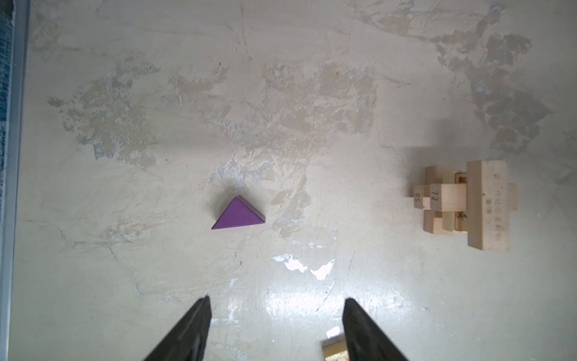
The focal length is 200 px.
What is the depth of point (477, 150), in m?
0.255
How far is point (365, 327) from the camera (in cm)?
7.1
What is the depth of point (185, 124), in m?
0.245
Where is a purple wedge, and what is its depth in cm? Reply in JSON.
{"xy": [239, 214], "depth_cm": 21.3}
